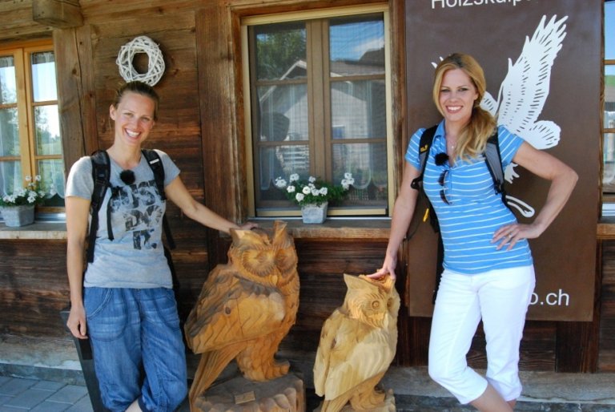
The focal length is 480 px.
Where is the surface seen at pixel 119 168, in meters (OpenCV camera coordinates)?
(-0.81, -0.16, 2.07)

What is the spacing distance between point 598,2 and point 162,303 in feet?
8.20

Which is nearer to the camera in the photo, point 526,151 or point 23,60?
point 526,151

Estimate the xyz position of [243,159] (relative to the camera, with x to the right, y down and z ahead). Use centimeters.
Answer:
(-39, -28, 293)

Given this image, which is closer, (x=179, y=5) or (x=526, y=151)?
(x=526, y=151)

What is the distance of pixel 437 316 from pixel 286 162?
1.43 m

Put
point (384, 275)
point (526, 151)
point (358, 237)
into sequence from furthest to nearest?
point (358, 237) > point (384, 275) > point (526, 151)

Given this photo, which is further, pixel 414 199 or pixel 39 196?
pixel 39 196

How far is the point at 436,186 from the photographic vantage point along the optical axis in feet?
6.52

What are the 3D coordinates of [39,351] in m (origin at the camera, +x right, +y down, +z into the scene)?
(-1.88, 1.02, 3.36)

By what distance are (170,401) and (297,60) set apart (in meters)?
2.05

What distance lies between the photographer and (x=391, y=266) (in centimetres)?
225

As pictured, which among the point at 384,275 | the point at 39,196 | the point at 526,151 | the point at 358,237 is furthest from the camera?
the point at 39,196

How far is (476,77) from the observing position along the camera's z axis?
1911 mm

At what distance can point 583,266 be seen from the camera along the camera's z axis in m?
2.40

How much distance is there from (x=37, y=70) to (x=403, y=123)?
267 cm

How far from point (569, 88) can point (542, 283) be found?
0.97 metres

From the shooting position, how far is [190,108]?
9.55 feet

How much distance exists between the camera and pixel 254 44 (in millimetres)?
3000

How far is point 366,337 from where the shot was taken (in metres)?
2.13

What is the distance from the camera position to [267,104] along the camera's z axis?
3051mm

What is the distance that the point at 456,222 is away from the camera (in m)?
1.97

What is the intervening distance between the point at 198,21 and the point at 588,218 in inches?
94.0
